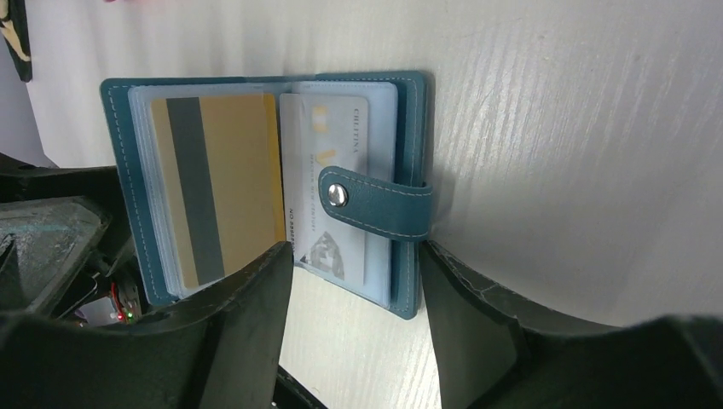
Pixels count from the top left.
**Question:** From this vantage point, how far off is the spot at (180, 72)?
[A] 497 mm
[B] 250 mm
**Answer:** B

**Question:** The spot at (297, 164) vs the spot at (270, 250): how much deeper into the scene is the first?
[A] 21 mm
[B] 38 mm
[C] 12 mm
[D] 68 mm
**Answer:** B

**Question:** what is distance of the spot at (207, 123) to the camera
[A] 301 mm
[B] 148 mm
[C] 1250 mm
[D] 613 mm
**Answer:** B

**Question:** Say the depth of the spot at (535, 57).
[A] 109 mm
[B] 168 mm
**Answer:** A

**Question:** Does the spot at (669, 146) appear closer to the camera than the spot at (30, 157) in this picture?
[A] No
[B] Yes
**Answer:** B

